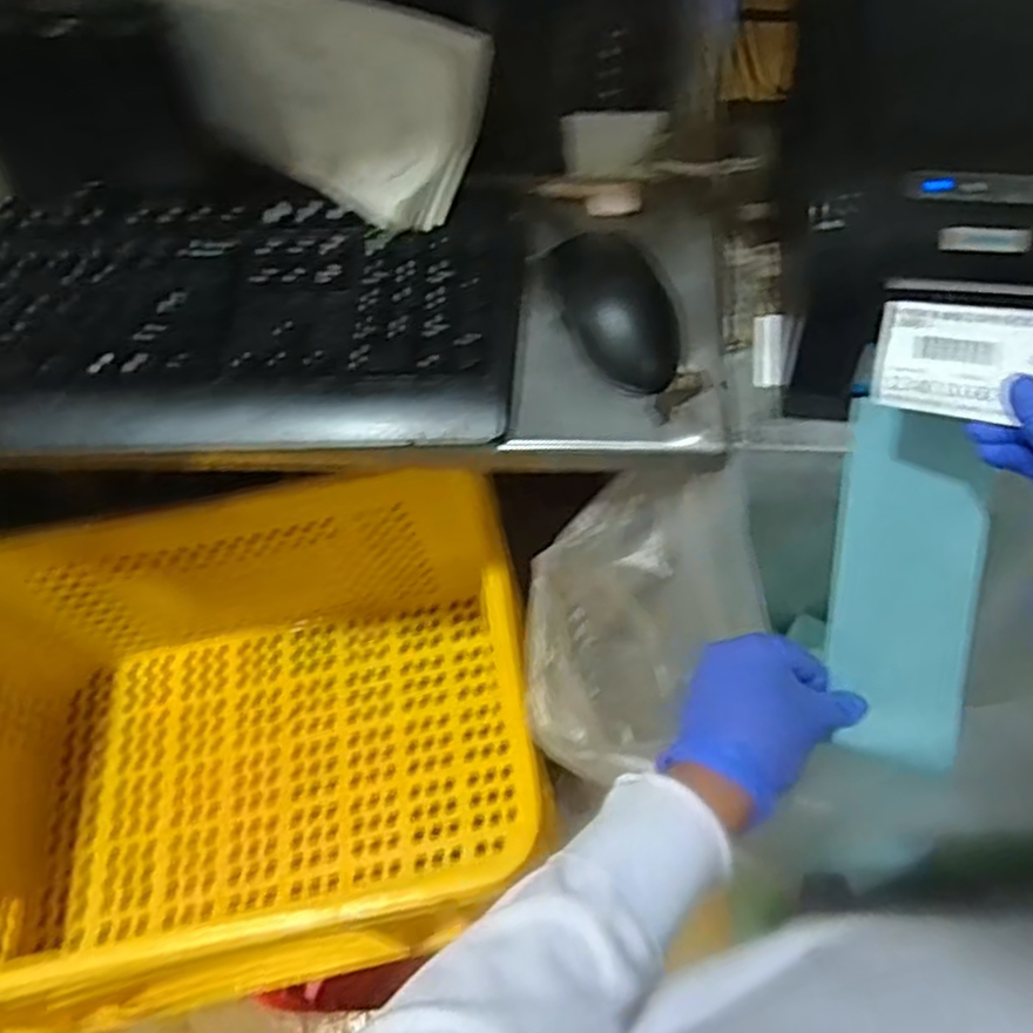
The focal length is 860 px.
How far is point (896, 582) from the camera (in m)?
0.46
